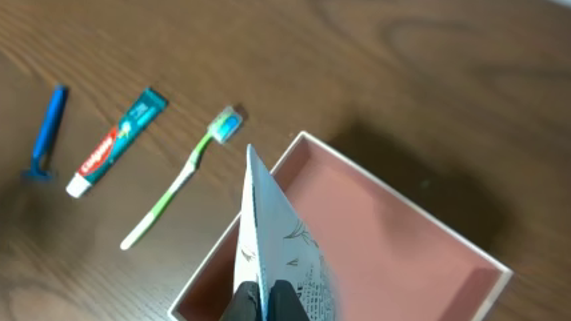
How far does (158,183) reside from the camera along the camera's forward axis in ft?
1.543

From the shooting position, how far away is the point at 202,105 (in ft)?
1.582

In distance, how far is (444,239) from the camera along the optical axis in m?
0.387

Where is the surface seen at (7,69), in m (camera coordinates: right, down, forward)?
(-0.356, -0.116, 0.530)

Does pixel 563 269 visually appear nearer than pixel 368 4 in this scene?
Yes

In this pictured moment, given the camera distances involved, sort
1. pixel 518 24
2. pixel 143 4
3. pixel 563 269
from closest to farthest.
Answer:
pixel 563 269 → pixel 518 24 → pixel 143 4

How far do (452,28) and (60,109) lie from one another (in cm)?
45.1

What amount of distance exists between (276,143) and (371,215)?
122mm

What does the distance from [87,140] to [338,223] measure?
0.302 m

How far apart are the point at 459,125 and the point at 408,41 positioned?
104 mm

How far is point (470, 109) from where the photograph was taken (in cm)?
44.2

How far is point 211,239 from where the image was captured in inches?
17.70

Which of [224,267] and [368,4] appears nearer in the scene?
[224,267]

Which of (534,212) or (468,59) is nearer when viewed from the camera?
(534,212)

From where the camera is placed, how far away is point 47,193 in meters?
0.486

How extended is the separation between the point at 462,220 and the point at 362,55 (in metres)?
0.196

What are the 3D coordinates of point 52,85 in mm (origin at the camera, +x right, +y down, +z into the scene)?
(-287, -92, 515)

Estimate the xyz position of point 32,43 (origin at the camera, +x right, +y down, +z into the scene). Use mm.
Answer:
(-324, -150, 532)

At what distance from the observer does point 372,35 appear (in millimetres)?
472

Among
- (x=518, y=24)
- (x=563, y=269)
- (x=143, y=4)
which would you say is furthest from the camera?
(x=143, y=4)

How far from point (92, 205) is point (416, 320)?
1.175 feet

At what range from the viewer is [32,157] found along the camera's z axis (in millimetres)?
484

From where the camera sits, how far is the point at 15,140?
0.507m
